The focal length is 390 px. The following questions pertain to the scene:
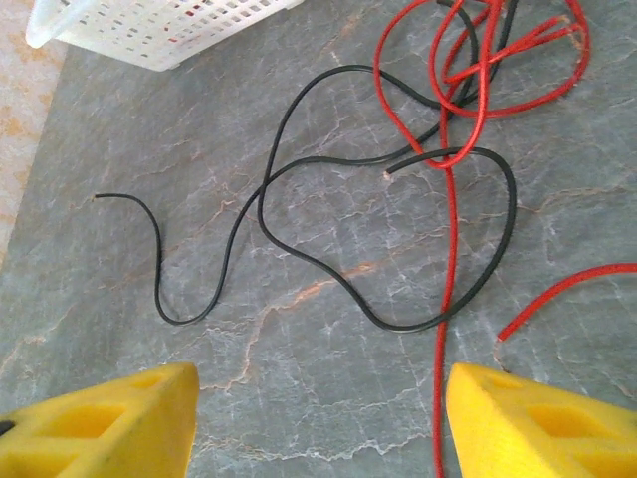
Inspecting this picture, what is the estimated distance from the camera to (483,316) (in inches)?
6.57

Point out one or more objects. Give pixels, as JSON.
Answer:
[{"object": "long black cable", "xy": [267, 183]}, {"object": "red cable", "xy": [453, 249]}]

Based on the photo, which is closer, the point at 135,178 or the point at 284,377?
the point at 284,377

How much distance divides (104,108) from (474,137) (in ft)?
1.516

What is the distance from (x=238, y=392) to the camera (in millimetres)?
232

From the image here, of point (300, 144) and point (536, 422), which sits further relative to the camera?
point (300, 144)

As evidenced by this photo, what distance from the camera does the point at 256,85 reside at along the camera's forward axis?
303 mm

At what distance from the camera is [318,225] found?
231 mm

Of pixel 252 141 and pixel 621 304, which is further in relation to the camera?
pixel 252 141

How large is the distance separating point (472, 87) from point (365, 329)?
0.134 metres

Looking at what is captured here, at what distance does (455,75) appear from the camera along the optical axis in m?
0.186

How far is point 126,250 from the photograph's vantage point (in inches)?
13.74

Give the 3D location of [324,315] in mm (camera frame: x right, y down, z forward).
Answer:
(1, 43, 212)

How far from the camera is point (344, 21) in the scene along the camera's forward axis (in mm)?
264

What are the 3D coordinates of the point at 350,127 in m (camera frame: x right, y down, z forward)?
(0.017, -0.065, 0.236)

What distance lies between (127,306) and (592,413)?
334mm

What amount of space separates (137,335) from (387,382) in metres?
0.215

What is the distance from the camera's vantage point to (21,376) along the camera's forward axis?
40.4 cm
